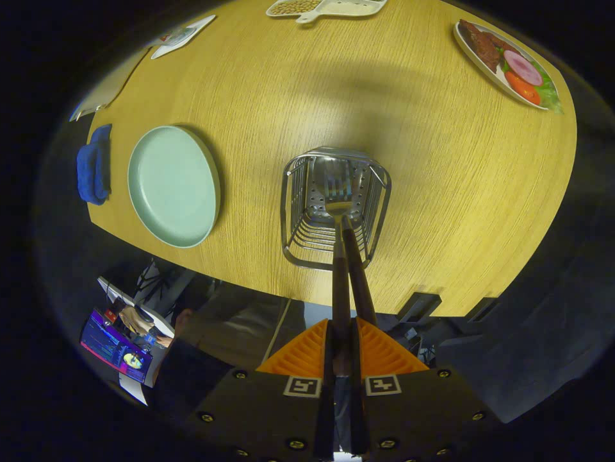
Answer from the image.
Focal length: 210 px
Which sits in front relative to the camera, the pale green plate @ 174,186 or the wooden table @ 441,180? The wooden table.
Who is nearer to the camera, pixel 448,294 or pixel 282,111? Pixel 282,111.
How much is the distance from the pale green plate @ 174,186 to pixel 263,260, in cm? 19.7 cm.
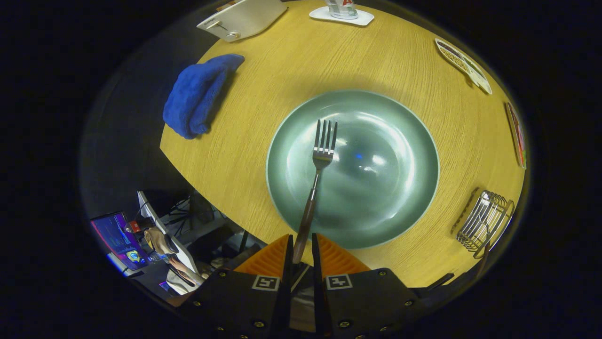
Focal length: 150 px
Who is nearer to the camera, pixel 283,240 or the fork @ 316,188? Pixel 283,240.
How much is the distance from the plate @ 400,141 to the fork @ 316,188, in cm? 11.8 cm.
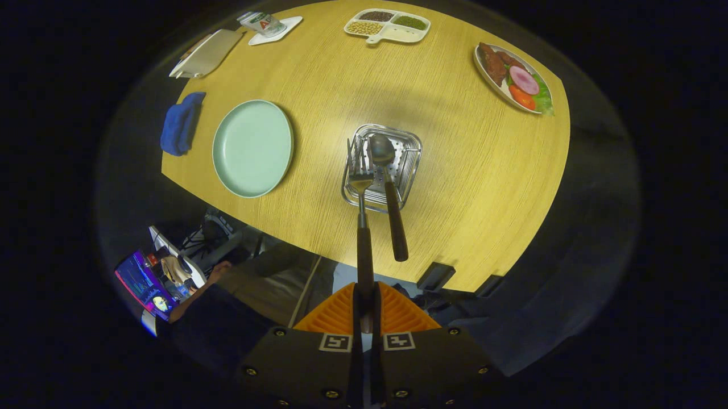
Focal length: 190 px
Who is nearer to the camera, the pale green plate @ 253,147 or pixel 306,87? Pixel 306,87.
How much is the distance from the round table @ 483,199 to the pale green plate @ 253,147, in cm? 43.7 cm.
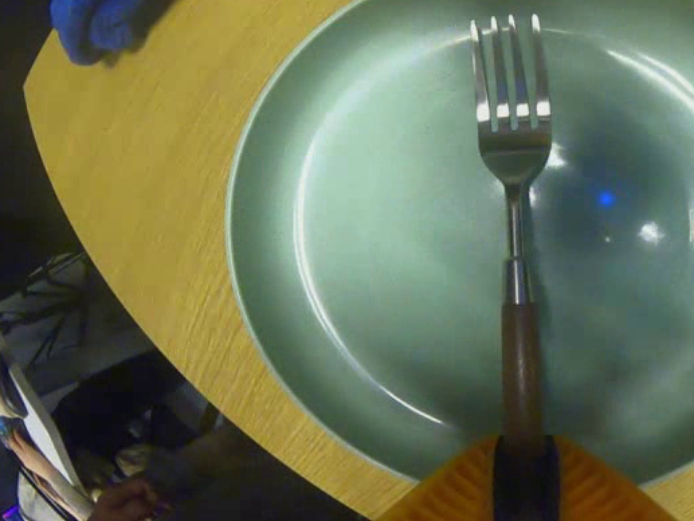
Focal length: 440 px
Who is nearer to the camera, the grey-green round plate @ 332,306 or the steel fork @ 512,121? The steel fork.
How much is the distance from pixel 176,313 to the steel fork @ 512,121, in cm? 19.3 cm.
